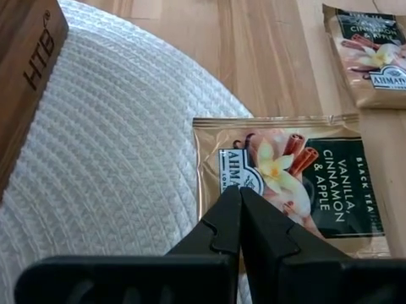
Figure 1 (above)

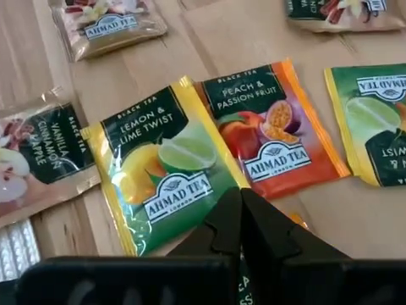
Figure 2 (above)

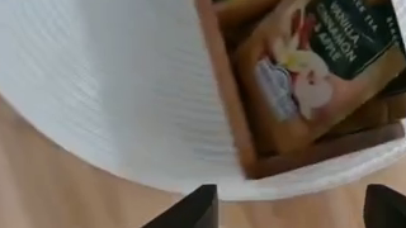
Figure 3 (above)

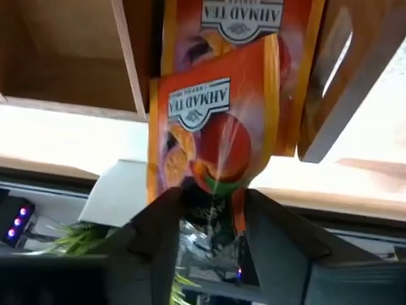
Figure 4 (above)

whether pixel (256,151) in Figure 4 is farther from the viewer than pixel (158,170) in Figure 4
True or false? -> False
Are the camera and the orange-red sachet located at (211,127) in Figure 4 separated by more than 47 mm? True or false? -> True
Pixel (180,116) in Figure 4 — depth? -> 106 mm
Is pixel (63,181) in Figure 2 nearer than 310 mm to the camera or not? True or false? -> True
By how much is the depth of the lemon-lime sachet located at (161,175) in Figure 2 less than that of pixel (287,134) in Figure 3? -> 54 mm
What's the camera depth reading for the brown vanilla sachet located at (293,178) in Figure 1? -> 108 mm
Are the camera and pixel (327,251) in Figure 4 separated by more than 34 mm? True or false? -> True
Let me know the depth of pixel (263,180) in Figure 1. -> 108 mm
